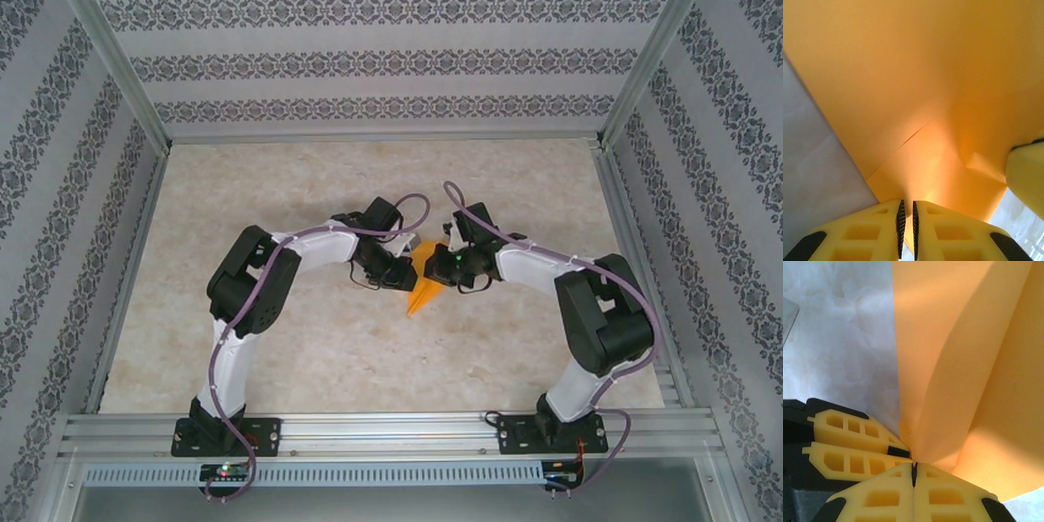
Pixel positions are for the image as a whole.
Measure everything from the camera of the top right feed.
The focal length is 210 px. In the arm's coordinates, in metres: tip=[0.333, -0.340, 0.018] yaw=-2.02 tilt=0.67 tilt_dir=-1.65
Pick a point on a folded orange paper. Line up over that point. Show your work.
Folded orange paper: pixel (899, 81)
Going straight down, the gripper lands at: (907, 209)
Error right in the image: about -0.005 m
Error up in the image: about 0.056 m
Image right, in the arm's axes = (cos(yaw), sin(yaw)) = (cos(-2.02), sin(-2.02)) = (-0.434, -0.901)
Image up, in the arm's axes = (-sin(yaw), cos(yaw)) = (0.901, -0.434)
Move = error right * image right + error up * image up = -0.005 * (-0.434, -0.901) + 0.056 * (0.901, -0.434) = (0.053, -0.020) m
Target = tip + move = (0.333, -0.340) + (0.053, -0.020) = (0.386, -0.360) m
Length of the move = sqrt(0.053^2 + (-0.020)^2) = 0.057 m
Lined up before the move (within 0.02 m)? 0.057 >= 0.02, so no
